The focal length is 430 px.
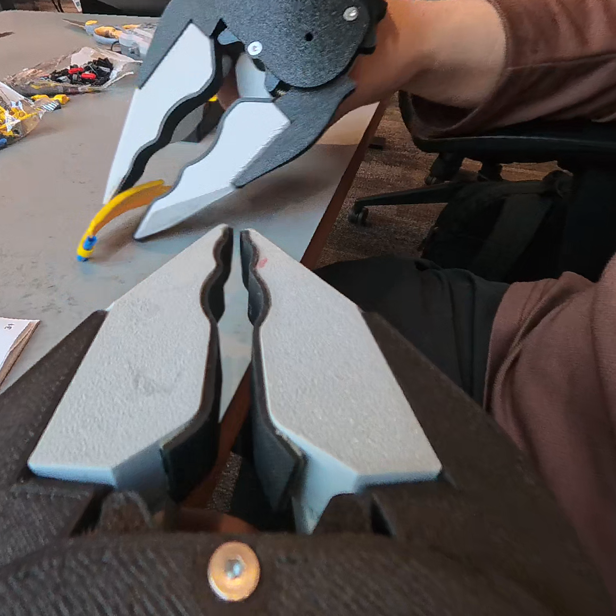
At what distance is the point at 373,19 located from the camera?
7.13 inches

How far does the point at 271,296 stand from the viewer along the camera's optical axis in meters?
0.10

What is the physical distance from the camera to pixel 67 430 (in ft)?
0.22

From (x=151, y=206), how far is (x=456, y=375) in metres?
0.21

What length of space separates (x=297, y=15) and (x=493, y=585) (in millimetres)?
204

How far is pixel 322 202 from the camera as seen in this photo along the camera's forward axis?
26.7cm

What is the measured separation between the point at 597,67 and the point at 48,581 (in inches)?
14.75

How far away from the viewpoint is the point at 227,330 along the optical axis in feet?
0.61

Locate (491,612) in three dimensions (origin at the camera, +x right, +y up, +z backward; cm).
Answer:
(1.9, -3.2, -5.4)

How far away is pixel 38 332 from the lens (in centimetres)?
17.4

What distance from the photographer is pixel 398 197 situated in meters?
1.32

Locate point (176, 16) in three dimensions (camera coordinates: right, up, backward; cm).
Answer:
(-6.3, 14.0, -18.5)

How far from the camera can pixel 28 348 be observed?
0.549 ft

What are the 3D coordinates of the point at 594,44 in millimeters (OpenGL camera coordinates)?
(173, 167, -287)

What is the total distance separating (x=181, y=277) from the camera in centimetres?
10.1
